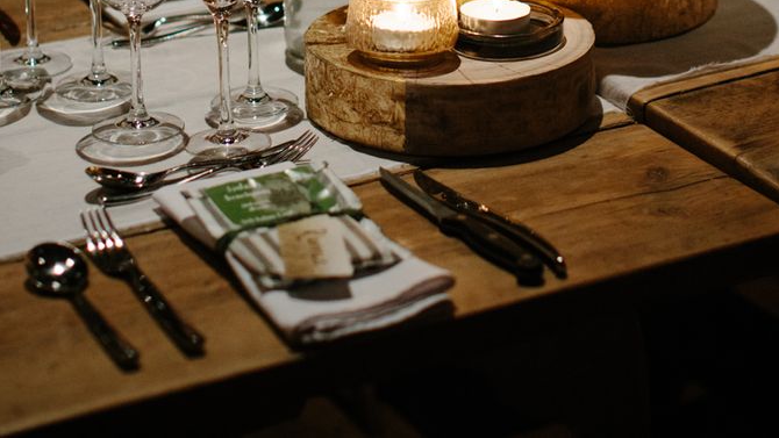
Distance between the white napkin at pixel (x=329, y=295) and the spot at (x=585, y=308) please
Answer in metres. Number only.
0.18

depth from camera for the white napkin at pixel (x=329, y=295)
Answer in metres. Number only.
1.21

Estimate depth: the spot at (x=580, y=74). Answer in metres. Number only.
1.46

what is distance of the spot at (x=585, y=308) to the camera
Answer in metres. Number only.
1.26

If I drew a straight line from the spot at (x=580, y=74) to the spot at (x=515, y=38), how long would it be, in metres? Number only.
0.06

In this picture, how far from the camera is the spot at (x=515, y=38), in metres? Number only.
1.45

